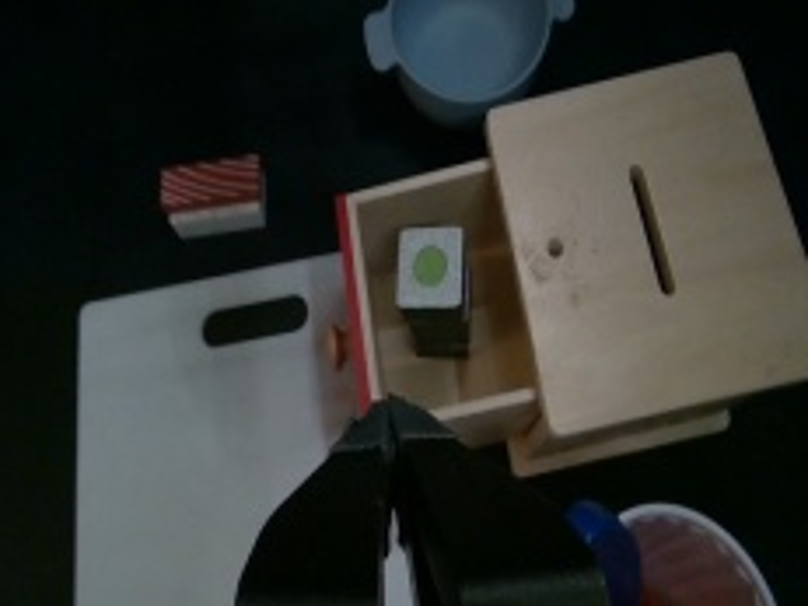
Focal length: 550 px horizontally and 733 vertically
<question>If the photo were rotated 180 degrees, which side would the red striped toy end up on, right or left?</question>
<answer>right</answer>
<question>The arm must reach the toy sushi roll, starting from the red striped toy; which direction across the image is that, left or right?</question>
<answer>right</answer>
